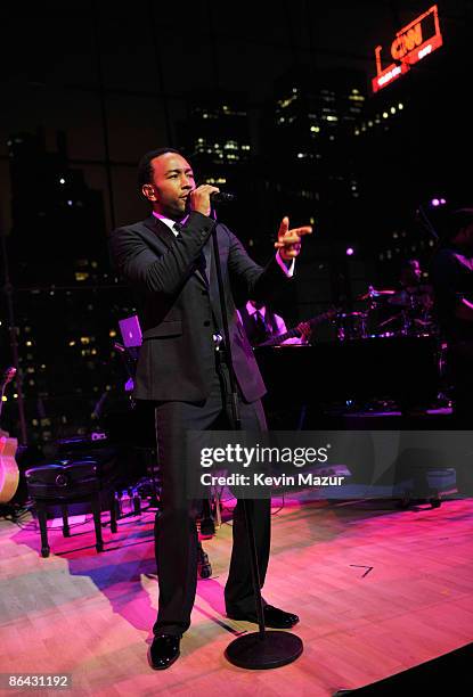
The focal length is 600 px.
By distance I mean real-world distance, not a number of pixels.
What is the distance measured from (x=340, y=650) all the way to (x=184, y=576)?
2.00 ft

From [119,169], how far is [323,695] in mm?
7940

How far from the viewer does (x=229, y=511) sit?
16.3 ft

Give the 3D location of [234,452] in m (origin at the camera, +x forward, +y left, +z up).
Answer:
(2.27, 0.01, -0.39)

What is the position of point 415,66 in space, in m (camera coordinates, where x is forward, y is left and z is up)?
(11.30, -3.35, 5.28)

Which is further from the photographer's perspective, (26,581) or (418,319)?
(418,319)

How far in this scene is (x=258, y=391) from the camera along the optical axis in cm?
233

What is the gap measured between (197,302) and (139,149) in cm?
729

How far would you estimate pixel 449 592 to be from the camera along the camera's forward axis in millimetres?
2586

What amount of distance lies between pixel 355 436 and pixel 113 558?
2.46 meters

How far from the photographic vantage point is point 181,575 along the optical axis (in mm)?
2178

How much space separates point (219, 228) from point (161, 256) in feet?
1.41

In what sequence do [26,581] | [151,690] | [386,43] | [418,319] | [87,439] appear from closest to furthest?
1. [151,690]
2. [26,581]
3. [87,439]
4. [418,319]
5. [386,43]

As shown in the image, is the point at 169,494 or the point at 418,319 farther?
the point at 418,319

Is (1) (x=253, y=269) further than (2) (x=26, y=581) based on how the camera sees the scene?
No

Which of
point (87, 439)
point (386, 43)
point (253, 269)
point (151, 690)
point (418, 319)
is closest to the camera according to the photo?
point (151, 690)

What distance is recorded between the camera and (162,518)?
2217 millimetres

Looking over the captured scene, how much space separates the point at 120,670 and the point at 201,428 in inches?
36.3

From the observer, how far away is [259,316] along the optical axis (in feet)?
20.4

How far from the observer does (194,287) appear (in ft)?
7.35

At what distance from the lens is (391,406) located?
6.52m

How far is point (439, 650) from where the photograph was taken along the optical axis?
6.70 feet

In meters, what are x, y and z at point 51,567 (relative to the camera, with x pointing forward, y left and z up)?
(3.86, 1.18, -1.40)
